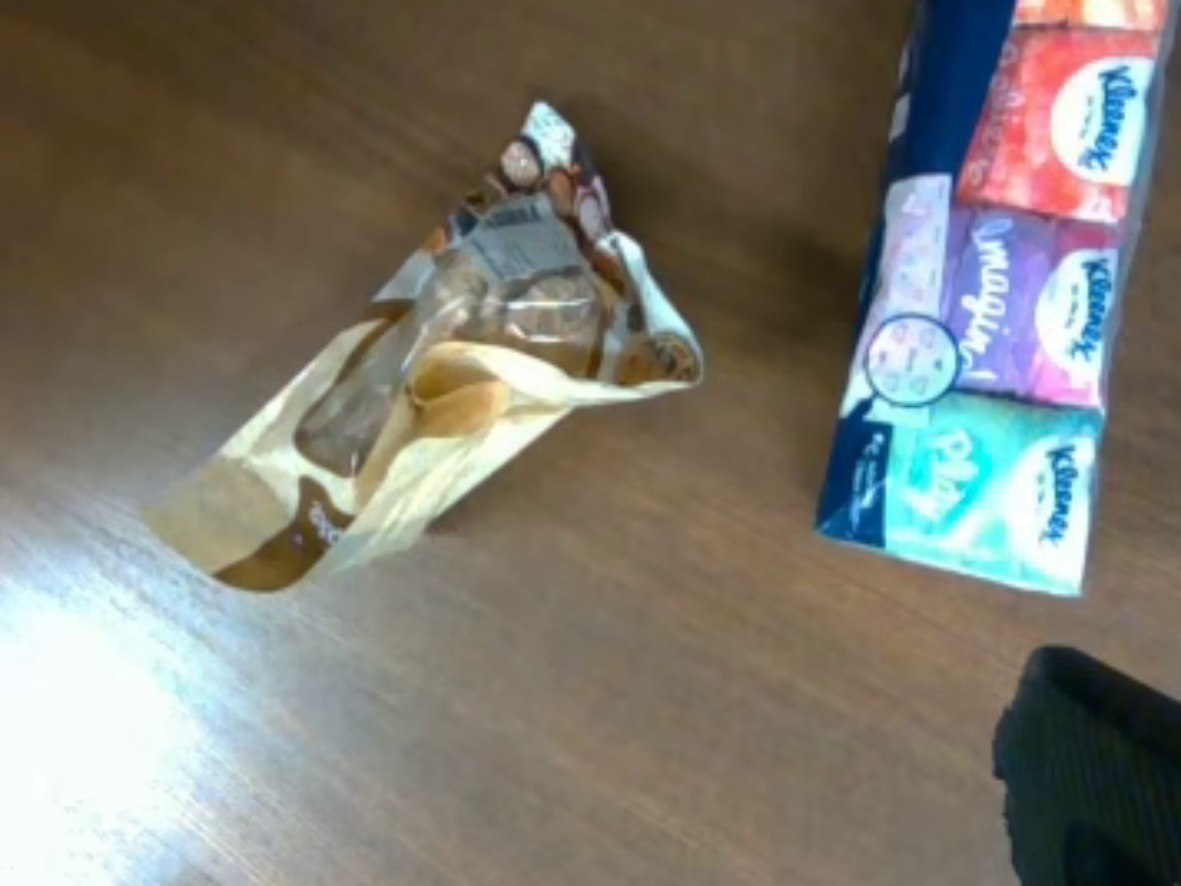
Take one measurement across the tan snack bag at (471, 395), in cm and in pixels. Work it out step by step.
True size ≈ 17.3 cm
Opposite edges: (291, 583), (624, 236)
Apparent size = √((624 - 291)² + (583 - 236)²) = 481 px
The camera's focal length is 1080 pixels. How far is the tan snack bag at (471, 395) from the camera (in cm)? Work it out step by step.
Depth = focal length × true size / apparent size = 1080 × 17.3 / 481 = 38.8 cm
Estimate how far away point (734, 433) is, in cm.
38.7
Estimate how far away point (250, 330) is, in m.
0.46
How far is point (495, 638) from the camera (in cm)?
41.4
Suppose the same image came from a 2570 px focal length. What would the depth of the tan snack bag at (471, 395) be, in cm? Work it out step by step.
Depth = focal length × true size / apparent size = 2570 × 17.3 / 481 = 92.4 cm
